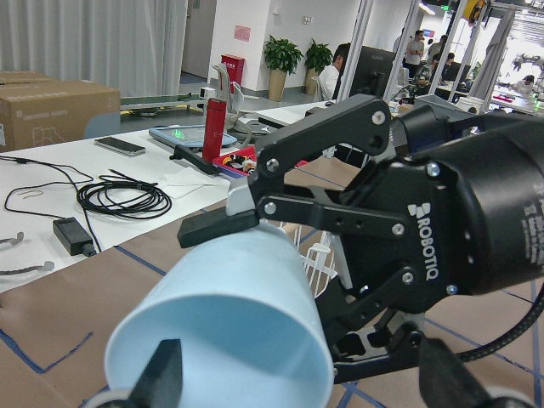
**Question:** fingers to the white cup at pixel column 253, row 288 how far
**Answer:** 4.6 cm

